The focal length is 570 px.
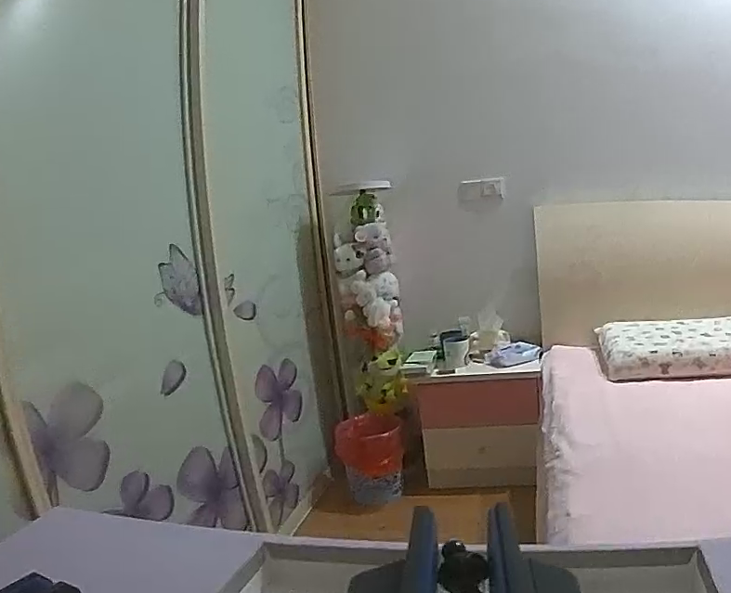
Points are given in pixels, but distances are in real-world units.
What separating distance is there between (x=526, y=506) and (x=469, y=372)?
514 mm

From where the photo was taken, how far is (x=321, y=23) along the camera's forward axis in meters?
2.347

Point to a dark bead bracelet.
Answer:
[464, 566]

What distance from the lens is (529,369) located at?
191.5 centimetres

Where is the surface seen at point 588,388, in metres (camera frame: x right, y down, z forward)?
(0.686, 0.276, 1.653)

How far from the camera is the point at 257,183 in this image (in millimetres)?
1952

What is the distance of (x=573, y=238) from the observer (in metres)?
2.087

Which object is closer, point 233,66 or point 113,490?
point 113,490

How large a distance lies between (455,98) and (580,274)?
87.2 centimetres

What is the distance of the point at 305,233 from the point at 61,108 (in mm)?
1300

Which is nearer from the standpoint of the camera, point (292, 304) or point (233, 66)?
point (233, 66)

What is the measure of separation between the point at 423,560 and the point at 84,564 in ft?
1.663

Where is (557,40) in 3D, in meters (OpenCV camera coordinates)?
(0.725, -1.069, 2.067)

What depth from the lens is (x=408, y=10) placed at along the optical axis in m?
2.233

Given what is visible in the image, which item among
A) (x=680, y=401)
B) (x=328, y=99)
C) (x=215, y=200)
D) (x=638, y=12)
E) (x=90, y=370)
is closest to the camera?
(x=90, y=370)

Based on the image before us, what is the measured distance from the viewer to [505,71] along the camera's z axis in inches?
84.56

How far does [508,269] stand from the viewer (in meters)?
2.233

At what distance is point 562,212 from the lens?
210.0 centimetres
